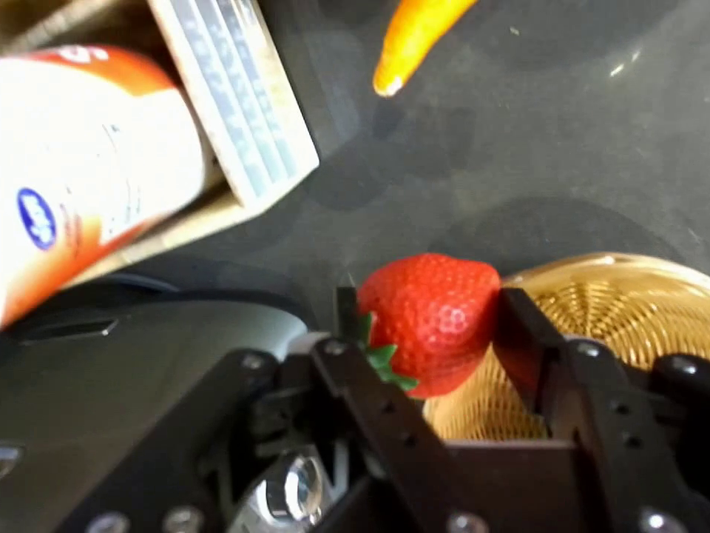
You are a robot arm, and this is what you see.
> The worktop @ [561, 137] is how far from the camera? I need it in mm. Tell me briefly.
Measured from the camera, the worktop @ [561, 137] is 262 millimetres away.
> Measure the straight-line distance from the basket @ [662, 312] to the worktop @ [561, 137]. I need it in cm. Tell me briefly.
A string stretched from the basket @ [662, 312] to the worktop @ [561, 137] would measure 9.4 centimetres.
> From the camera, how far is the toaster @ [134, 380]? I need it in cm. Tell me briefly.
The toaster @ [134, 380] has a depth from the camera of 28.4 centimetres.
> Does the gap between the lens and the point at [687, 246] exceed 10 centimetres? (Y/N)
Y
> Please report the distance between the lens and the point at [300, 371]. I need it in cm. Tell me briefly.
The point at [300, 371] has a depth from the camera of 12.3 centimetres.
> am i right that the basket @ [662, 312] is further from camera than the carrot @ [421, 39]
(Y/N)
Y
